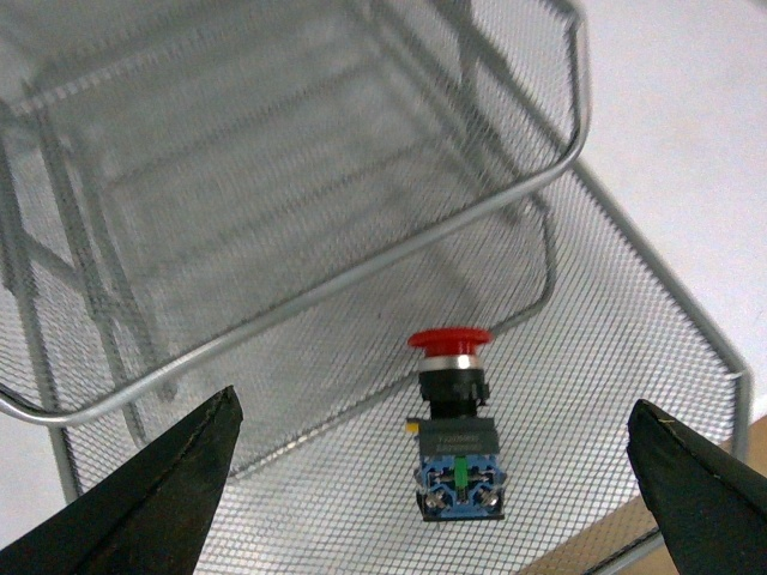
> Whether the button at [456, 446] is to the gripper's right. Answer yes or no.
Yes.
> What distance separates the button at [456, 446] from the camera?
Roughly 19.6 cm.
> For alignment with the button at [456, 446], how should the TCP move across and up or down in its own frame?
Right 2.1 cm, down 8.2 cm.
